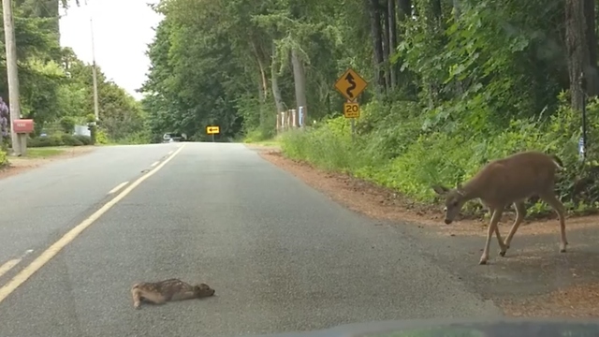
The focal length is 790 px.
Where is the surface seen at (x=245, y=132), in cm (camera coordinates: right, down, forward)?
(-469, -314, 6862)

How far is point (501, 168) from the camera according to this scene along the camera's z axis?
848 centimetres

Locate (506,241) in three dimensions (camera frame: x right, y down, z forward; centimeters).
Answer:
(231, 82, 875)

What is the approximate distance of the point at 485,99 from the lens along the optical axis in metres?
17.6

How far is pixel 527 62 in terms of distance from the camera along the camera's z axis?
52.5 ft

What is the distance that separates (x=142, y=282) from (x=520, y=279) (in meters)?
3.60

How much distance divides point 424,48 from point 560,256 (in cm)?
1395

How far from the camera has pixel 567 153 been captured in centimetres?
1207

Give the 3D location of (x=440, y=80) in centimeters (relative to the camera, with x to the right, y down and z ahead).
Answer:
(376, -233, 2098)

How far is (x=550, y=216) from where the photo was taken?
11117 mm

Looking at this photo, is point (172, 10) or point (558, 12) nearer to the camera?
point (558, 12)

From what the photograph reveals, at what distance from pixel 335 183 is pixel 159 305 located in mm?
12339

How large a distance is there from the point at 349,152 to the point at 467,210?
11.4m

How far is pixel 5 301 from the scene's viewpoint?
6.83 metres

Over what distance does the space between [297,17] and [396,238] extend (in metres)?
34.1

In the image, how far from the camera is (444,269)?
8.04m

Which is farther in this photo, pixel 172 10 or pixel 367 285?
pixel 172 10

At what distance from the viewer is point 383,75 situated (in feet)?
93.5

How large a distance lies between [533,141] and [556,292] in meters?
6.89

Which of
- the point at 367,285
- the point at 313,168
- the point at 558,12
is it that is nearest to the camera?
the point at 367,285

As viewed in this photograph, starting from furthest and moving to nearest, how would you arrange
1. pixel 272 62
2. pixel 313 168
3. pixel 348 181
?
pixel 272 62 > pixel 313 168 > pixel 348 181

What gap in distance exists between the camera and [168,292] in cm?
696

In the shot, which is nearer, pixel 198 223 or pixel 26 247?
pixel 26 247
